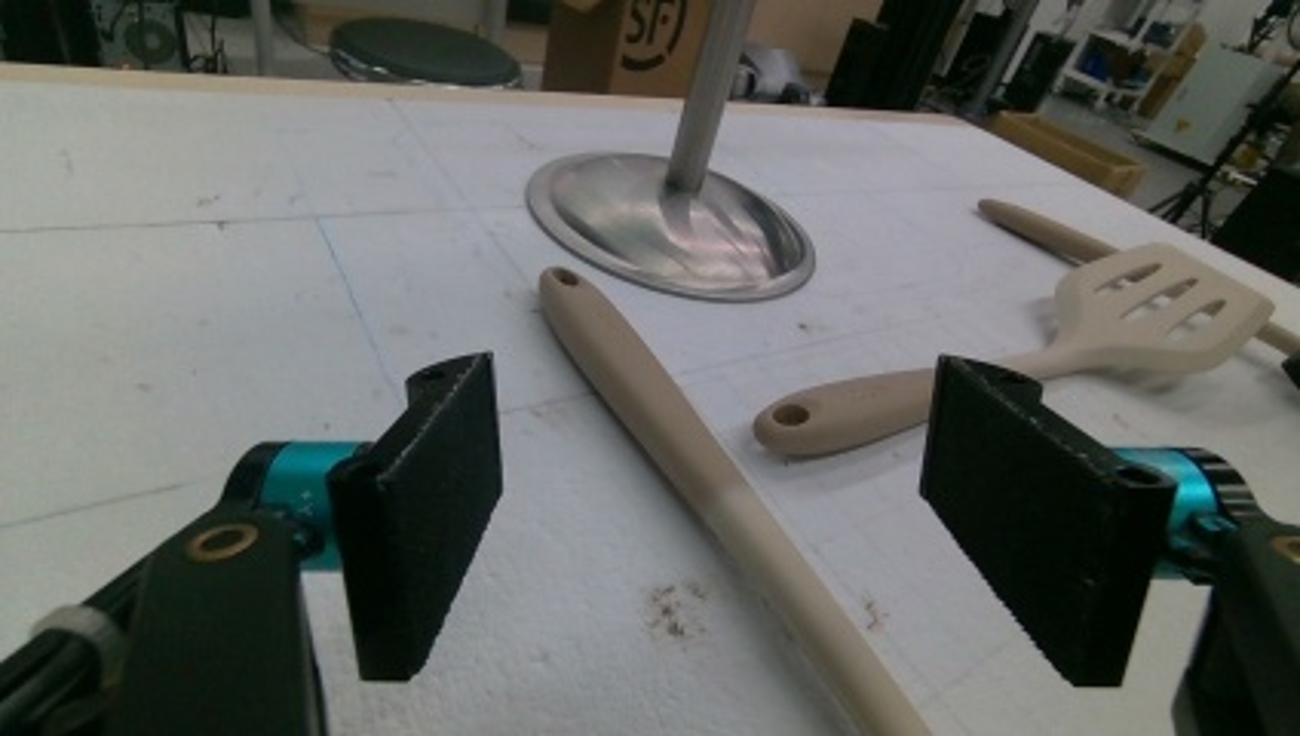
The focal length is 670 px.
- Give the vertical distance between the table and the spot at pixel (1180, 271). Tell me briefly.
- Measured up from the table, the spot at pixel (1180, 271) is at 1.6 inches.
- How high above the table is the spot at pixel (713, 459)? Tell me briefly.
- The spot at pixel (713, 459) is 0.7 inches above the table.
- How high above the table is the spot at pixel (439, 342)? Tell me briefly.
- Measured up from the table, the spot at pixel (439, 342) is at 0.0 inches.
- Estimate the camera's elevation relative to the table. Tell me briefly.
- The camera is 5.7 inches above the table.
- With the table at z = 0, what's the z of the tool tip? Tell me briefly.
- The fingertips are 2.9 inches off the table.
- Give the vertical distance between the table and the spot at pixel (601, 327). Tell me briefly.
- Measured up from the table, the spot at pixel (601, 327) is at 0.6 inches.
